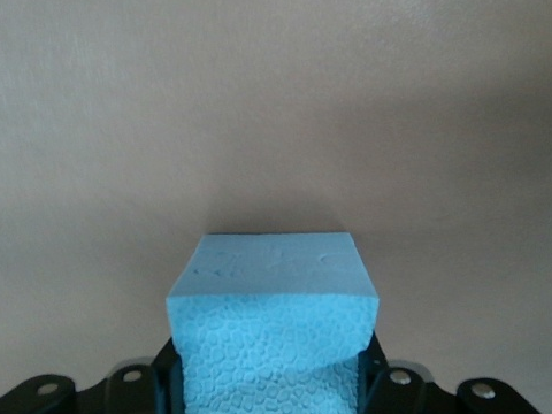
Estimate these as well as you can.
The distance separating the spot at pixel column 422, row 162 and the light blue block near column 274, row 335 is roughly 3.6in.
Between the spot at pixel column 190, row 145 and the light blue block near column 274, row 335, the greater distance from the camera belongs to the spot at pixel column 190, row 145.
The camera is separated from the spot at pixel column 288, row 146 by 6.9in.
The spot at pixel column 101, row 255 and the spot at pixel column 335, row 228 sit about 3.8in from each other.
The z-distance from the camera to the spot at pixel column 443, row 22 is 6.4in.
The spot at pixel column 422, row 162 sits 6.9in from the camera.
